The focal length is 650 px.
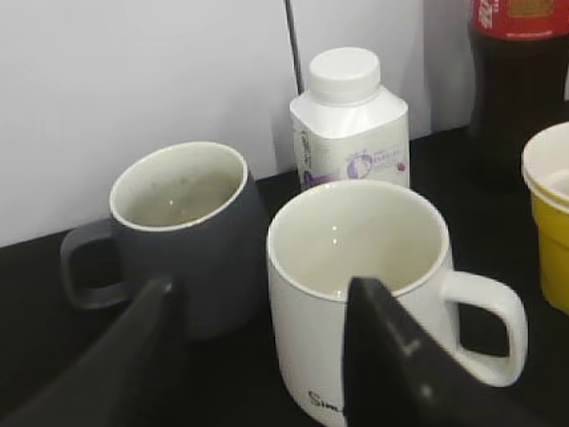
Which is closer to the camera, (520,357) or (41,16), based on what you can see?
(520,357)

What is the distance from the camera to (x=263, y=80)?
1.416 ft

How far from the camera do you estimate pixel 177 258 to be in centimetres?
32.5

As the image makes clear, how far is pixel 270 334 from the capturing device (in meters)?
0.357

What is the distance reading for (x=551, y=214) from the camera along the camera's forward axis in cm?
30.9

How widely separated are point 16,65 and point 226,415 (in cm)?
24.0

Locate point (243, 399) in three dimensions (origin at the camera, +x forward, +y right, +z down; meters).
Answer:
(0.330, -0.020, 0.090)

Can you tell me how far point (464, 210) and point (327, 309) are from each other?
0.177 m

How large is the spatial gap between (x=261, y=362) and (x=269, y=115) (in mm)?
177

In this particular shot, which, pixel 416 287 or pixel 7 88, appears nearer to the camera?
pixel 416 287

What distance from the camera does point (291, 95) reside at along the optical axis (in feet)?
1.452

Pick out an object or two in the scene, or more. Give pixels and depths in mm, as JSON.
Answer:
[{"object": "white mug", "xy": [307, 335], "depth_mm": 284}]

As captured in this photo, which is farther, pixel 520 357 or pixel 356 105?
pixel 356 105

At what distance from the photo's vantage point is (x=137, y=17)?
15.32 inches

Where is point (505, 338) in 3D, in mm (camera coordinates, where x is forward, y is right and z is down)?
(338, 108, 60)

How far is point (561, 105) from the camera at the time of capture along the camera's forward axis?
40.2 centimetres

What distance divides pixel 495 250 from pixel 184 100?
21.3 cm

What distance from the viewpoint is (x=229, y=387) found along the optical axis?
33.5cm
